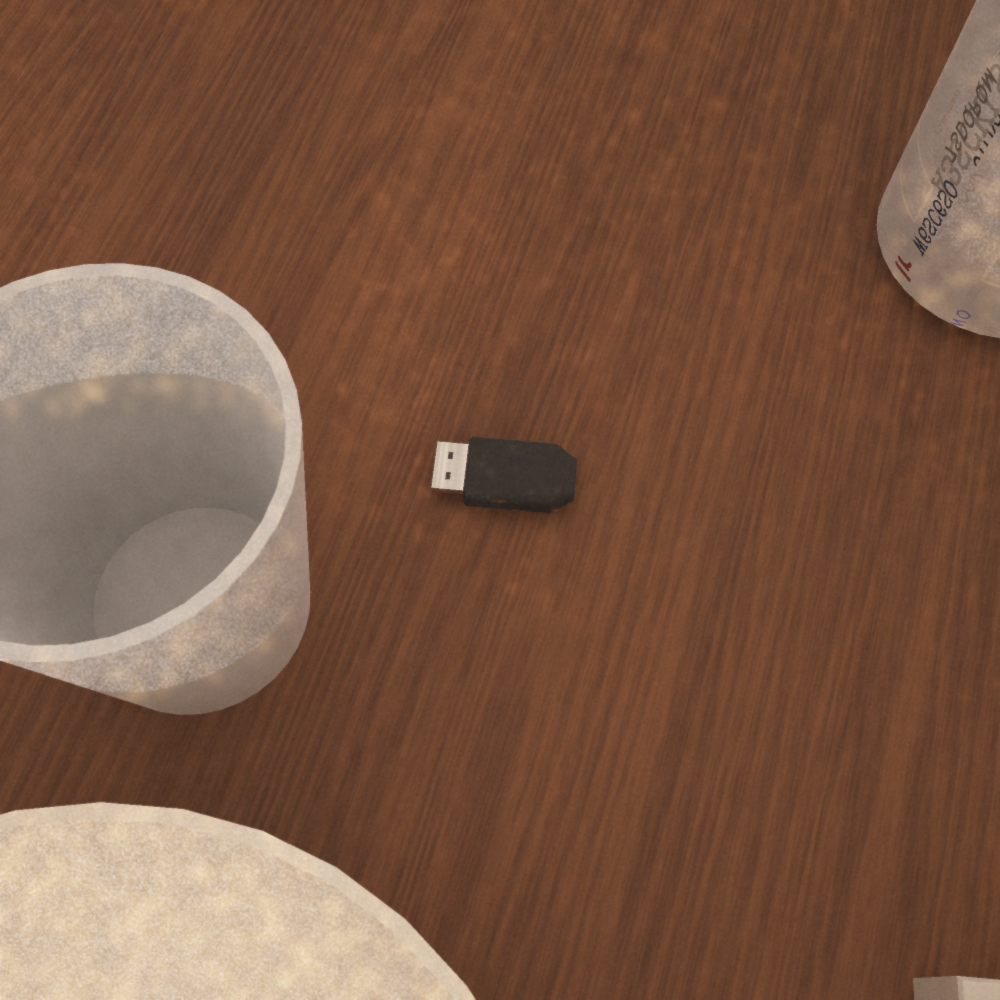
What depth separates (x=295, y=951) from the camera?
23.6 cm

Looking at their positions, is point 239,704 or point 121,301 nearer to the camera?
point 121,301

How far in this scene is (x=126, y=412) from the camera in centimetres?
26.3

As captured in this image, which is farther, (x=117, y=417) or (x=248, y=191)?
(x=248, y=191)

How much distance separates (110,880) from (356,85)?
25.7 centimetres

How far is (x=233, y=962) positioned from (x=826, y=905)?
13.7 cm

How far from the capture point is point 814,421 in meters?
0.317

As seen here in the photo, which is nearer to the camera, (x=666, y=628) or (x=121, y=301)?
(x=121, y=301)

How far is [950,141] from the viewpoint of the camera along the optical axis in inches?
11.22

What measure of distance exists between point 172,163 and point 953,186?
0.764 feet

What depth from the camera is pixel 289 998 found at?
24.0cm

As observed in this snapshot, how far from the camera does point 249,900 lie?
0.233 metres

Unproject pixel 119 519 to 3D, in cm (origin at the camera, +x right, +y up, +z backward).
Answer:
(-9.9, -0.5, -29.0)

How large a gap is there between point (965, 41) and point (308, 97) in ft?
0.658

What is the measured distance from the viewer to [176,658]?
21.5 centimetres

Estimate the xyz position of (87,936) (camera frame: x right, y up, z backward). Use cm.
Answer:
(-8.9, -9.4, -24.1)

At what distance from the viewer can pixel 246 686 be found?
271 millimetres
